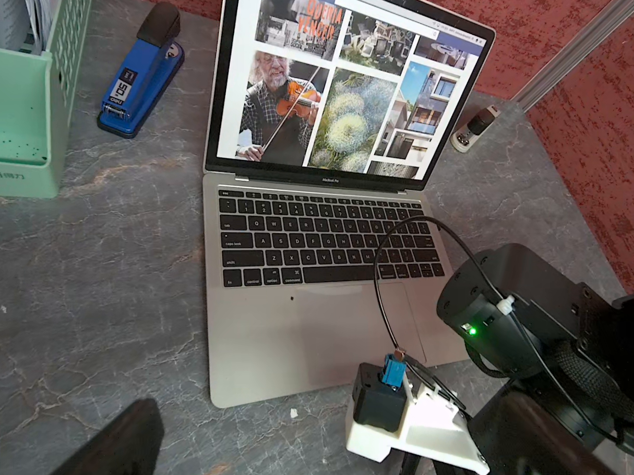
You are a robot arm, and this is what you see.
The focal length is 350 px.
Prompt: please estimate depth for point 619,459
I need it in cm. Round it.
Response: 44 cm.

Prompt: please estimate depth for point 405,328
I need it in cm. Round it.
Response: 39 cm.

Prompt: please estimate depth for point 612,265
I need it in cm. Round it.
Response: 67 cm.

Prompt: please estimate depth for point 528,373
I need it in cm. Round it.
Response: 22 cm.

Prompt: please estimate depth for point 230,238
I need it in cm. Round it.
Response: 35 cm.

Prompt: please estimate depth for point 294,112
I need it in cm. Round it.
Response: 37 cm.

